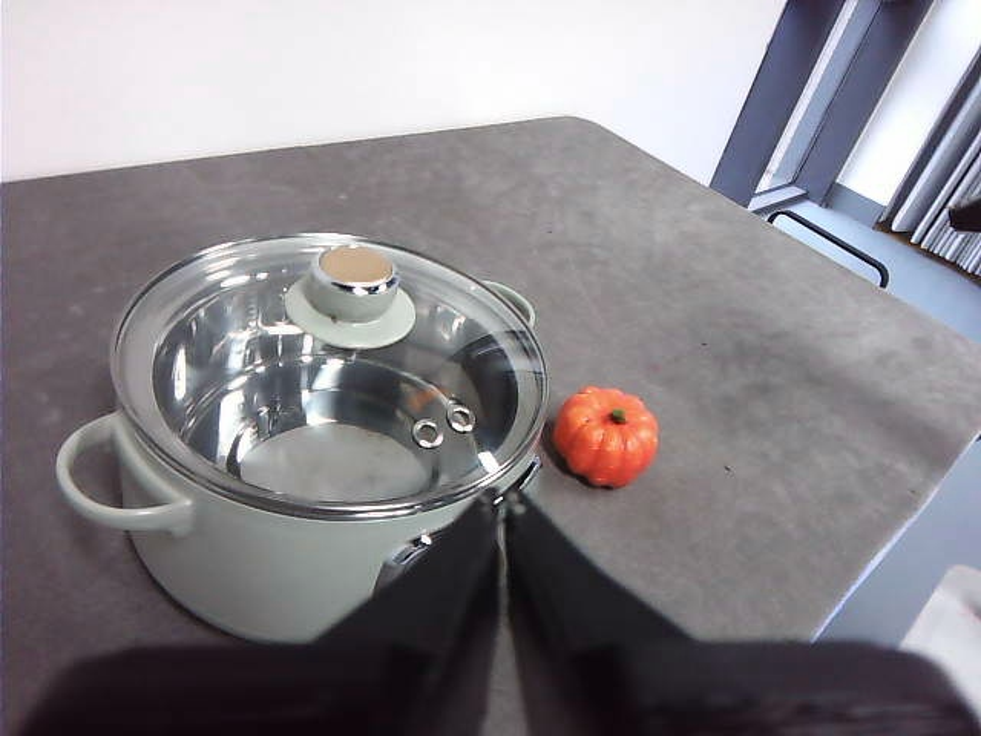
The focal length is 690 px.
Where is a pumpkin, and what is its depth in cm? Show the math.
Pixel: (607, 436)
Edge pixels: (559, 412), (652, 459)
Size in the image = √((652 - 559)² + (459 - 412)²) = 104 px
True size ≈ 8.0 cm
Distance from the camera = focal length · true size / size in the image = 690 · 8.0 / 104 = 53.1 cm
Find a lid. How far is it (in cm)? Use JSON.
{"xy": [331, 377], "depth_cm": 49.7}
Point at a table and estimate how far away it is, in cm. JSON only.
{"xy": [719, 354], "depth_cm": 72.9}
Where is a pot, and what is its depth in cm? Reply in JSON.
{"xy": [276, 569], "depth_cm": 33.9}
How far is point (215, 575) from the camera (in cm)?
35.5
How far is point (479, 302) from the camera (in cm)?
48.0
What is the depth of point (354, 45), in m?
0.889
